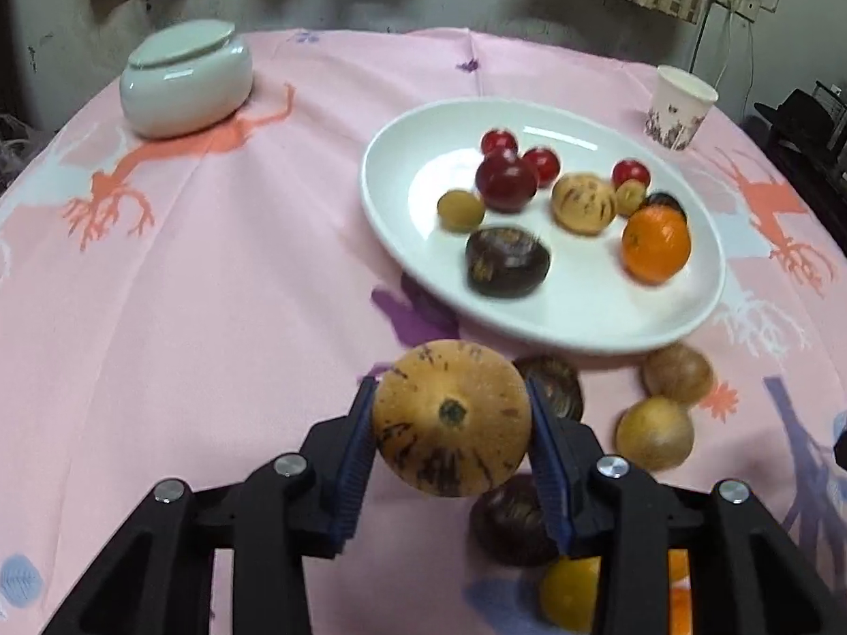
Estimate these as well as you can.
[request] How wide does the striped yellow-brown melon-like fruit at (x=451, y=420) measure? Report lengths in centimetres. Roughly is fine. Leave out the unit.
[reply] 4
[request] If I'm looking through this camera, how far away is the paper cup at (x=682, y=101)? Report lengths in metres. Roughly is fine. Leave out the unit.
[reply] 0.35
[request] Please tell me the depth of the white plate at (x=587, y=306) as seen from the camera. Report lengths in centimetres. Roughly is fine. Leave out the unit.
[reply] 24
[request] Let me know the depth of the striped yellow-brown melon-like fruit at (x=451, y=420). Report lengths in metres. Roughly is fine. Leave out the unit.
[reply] 0.09
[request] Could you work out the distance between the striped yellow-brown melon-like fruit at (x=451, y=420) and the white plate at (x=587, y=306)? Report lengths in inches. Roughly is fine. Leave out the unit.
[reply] 7
